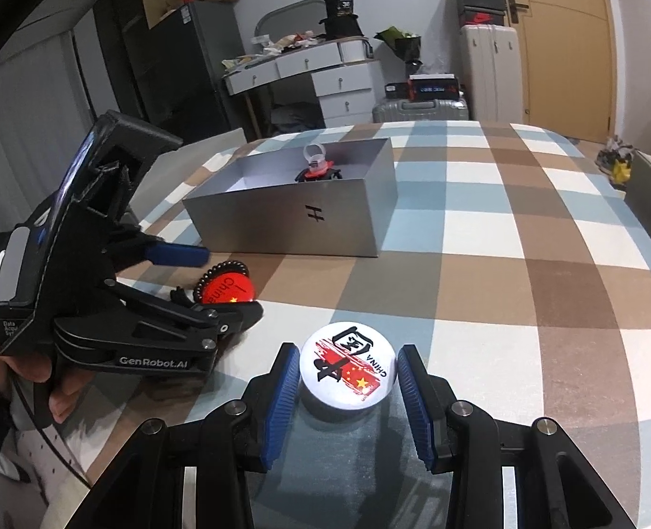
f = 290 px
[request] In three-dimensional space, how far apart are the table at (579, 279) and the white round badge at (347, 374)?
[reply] 176 mm
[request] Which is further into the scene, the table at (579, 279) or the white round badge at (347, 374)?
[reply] The table
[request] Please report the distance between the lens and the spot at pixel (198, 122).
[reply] 1881 mm
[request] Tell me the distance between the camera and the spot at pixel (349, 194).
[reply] 192 mm
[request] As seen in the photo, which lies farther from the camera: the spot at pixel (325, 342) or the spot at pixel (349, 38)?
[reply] The spot at pixel (349, 38)
